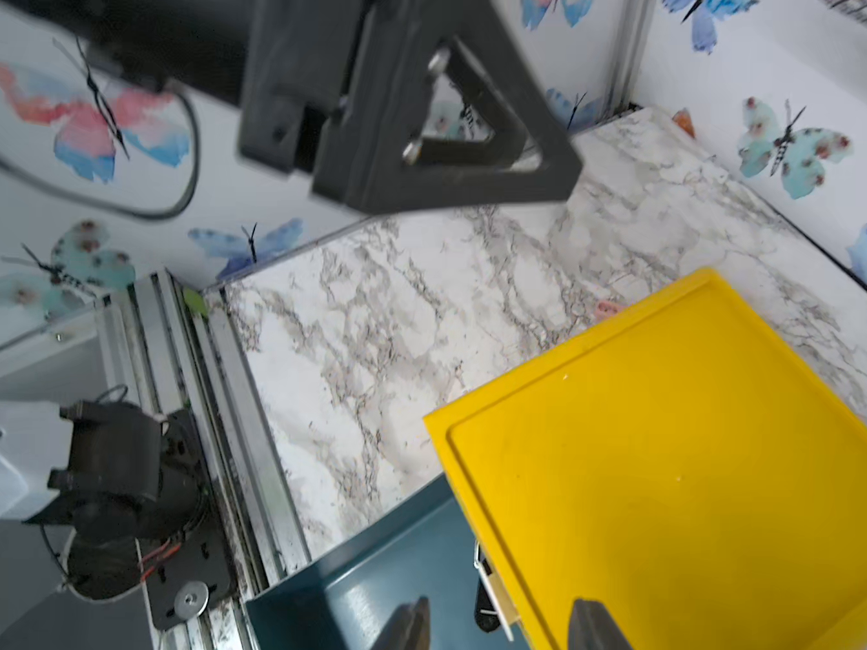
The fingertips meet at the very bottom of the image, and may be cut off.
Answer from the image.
Q: Estimate how far the yellow case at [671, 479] sits to the left or right of the gripper tips. Use inches.
A: 3.6 inches right
Q: 3.6 inches forward along the gripper axis — would that still leave it short of the yellow case? True or false?
A: true
